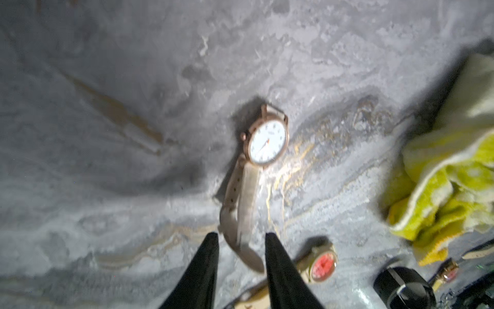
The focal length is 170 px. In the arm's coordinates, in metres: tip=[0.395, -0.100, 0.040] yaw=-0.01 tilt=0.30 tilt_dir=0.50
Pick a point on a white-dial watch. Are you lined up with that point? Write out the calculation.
White-dial watch: at (269, 141)
Where the gripper would land: (240, 234)
Error right in the image ≈ 0.023 m
Error up in the image ≈ 0.046 m
Image right, in the arm's axes = (cos(yaw), sin(yaw)) = (cos(-0.01), sin(-0.01)) = (1.000, -0.010)
Image up, in the arm's axes = (-sin(yaw), cos(yaw)) = (0.010, 1.000)
Move = error right × image right + error up × image up = 0.023 × (1.000, -0.010) + 0.046 × (0.010, 1.000) = (0.023, 0.046) m
Target = tip + move = (0.395, -0.100) + (0.023, 0.046) = (0.418, -0.054) m
Length of the move = √(0.023² + 0.046²) = 0.051 m
Lined up (within 0.02 m)? 0.051 ≥ 0.02, so no
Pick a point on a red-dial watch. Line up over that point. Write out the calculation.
Red-dial watch: at (323, 265)
Where the gripper would land: (240, 234)
Error right in the image ≈ 0.082 m
Error up in the image ≈ -0.070 m
Image right, in the arm's axes = (cos(yaw), sin(yaw)) = (cos(-0.01), sin(-0.01)) = (1.000, -0.010)
Image up, in the arm's axes = (-sin(yaw), cos(yaw)) = (0.010, 1.000)
Move = error right × image right + error up × image up = 0.082 × (1.000, -0.010) + (-0.070) × (0.010, 1.000) = (0.081, -0.071) m
Target = tip + move = (0.395, -0.100) + (0.081, -0.071) = (0.476, -0.171) m
Length of the move = √(0.081² + (-0.071)²) = 0.108 m
Lined up before moving (within 0.02 m)? 0.108 ≥ 0.02, so no
